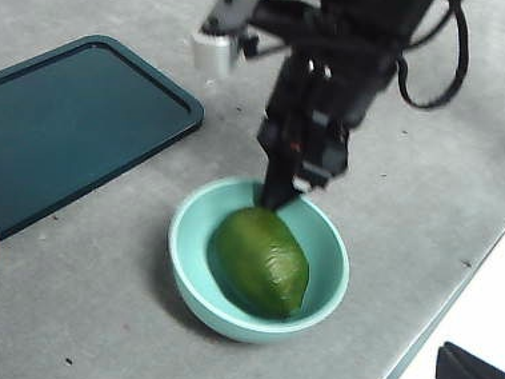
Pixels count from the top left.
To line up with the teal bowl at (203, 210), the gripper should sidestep left.
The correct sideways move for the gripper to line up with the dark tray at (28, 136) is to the left.
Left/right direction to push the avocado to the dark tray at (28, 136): left.
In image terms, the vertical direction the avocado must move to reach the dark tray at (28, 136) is up.
